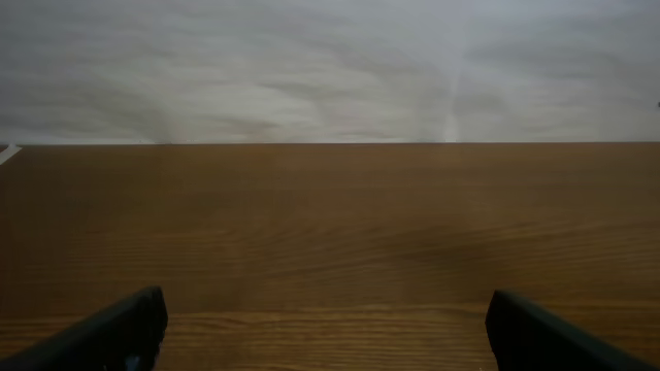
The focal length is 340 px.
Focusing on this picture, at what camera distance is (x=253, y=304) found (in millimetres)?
314

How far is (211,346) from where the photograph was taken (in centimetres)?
27.6

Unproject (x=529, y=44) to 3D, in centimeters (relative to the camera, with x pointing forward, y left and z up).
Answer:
(56.7, -35.5, 24.2)

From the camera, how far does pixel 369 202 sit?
0.467 metres

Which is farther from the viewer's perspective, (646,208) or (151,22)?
(151,22)

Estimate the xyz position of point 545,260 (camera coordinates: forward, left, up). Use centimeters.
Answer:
(36.9, -24.8, -8.2)

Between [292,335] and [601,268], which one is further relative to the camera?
[601,268]

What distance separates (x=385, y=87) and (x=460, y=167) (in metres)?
0.192

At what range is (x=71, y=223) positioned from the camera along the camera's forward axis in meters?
0.418

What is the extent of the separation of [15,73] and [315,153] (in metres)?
0.517

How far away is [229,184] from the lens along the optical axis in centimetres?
50.6

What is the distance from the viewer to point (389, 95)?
0.605 metres

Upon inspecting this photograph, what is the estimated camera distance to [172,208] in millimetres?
449

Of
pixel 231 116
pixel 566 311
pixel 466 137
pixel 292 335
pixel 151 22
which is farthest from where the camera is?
pixel 466 137

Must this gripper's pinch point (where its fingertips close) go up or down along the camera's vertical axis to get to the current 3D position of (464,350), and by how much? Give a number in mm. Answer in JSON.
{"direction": "down", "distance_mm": 101}

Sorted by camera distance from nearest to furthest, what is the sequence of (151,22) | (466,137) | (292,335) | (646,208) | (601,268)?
(292,335) < (601,268) < (646,208) < (151,22) < (466,137)

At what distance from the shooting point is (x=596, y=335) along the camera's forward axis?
28.8cm

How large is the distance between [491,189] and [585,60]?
1.044 feet

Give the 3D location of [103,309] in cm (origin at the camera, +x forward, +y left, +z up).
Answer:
(30.7, 20.3, -11.4)

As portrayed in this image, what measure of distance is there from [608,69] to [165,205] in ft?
2.549

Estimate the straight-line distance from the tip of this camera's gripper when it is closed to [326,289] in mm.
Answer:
244

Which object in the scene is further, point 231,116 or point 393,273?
point 231,116

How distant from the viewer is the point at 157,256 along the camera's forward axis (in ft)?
1.212

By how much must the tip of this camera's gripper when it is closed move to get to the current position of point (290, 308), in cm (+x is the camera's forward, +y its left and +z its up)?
(21.3, 3.0, -7.8)

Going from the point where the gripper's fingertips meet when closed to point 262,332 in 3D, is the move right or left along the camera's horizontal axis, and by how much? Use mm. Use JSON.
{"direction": "left", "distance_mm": 52}

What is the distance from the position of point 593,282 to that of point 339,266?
0.857 feet

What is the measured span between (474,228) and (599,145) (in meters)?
0.443
